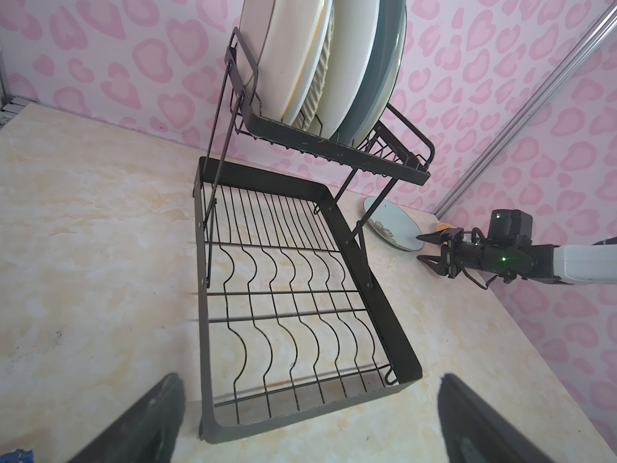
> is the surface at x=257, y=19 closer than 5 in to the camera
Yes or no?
no
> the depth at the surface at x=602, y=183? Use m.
About 0.662 m from the camera.
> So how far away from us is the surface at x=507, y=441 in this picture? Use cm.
Approximately 6.3 cm.
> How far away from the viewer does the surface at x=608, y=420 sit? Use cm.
Approximately 59.5 cm.
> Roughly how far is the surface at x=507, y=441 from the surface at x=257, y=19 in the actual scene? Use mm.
Around 318 mm, point to point.
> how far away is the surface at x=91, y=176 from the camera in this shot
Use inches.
I'd say 17.4 in.
